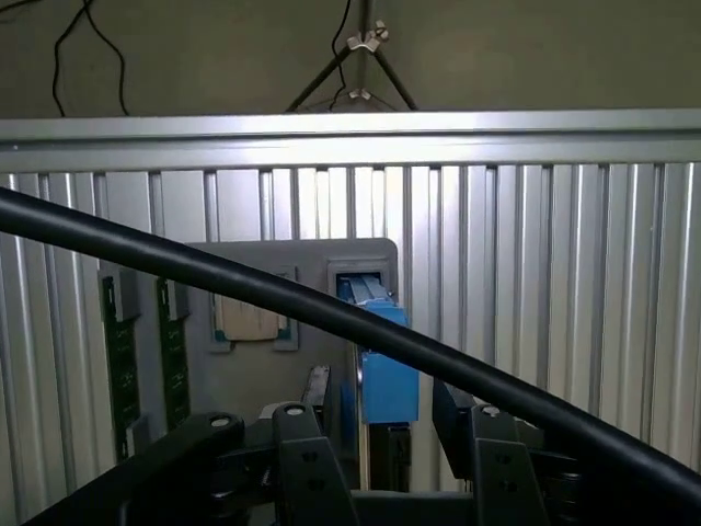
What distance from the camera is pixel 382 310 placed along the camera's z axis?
153mm

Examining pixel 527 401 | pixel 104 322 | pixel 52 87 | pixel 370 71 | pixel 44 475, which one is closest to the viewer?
pixel 527 401

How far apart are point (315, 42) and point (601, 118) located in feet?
3.378

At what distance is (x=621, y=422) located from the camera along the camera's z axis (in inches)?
12.68

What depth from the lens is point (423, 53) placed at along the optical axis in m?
1.180

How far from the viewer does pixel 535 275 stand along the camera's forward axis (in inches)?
12.26

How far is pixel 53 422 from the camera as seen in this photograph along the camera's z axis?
32.1 centimetres

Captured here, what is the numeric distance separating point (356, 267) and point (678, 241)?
243 millimetres

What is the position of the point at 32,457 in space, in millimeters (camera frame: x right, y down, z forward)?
(-241, 144, 323)

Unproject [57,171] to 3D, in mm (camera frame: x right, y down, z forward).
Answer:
(-208, -68, 303)

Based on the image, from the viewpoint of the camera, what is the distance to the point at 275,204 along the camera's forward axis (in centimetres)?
30.6

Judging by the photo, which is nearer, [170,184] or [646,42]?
[170,184]

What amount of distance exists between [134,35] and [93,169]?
3.571 feet

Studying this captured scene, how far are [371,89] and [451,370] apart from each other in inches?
41.21

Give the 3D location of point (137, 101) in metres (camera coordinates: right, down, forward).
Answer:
(-0.572, -0.447, 1.147)

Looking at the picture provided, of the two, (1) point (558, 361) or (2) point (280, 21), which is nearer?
(1) point (558, 361)

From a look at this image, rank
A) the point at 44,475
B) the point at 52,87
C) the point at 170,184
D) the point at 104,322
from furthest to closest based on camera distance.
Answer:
the point at 52,87 > the point at 44,475 > the point at 170,184 > the point at 104,322

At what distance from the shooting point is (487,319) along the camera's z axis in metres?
0.315

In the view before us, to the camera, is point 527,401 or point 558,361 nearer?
point 527,401

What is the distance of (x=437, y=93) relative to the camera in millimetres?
1186

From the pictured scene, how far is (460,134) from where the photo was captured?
30.5cm

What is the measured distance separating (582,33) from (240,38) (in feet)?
3.100

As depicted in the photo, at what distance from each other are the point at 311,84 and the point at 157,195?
710 millimetres
